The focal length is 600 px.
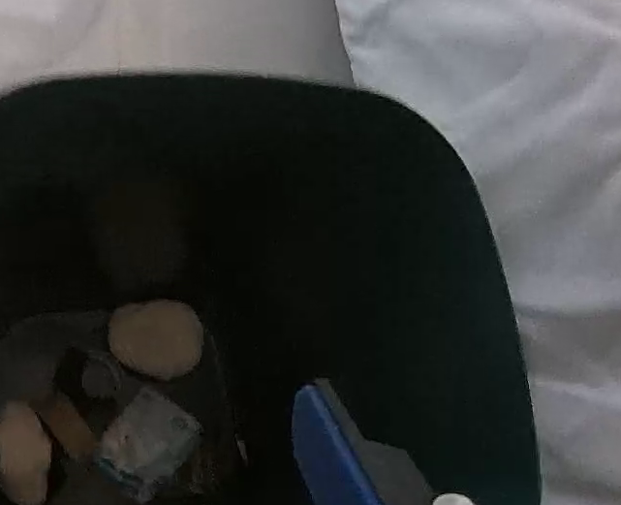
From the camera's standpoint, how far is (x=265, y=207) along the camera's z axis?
0.323 m

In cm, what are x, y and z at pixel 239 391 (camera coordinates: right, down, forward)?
(-5.1, 10.5, 44.3)

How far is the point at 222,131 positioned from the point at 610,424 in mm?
197

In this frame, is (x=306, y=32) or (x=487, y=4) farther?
(x=306, y=32)

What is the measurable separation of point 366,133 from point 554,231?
0.302 ft

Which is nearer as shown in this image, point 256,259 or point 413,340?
point 413,340

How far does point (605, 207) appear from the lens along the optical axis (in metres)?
0.219

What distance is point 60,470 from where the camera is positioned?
36.4cm

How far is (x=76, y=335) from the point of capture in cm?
40.8

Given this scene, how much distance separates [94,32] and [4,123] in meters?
0.400

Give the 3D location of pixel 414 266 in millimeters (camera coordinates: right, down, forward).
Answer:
(51, 7, 288)

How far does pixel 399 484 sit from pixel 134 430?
349 mm

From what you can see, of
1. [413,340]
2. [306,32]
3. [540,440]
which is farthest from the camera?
[306,32]

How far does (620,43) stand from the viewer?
8.59 inches

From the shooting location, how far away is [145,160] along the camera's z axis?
0.797ft

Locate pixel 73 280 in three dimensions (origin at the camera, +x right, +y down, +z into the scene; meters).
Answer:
(-0.151, 0.019, 0.359)

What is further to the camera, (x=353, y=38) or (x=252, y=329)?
(x=252, y=329)

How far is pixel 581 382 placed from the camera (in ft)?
0.721

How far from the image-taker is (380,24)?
0.355 m

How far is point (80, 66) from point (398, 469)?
0.509 metres

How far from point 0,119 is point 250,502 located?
341 mm

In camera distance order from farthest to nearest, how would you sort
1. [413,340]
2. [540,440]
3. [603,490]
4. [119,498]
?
[119,498] > [413,340] > [540,440] > [603,490]

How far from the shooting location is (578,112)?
0.232 meters
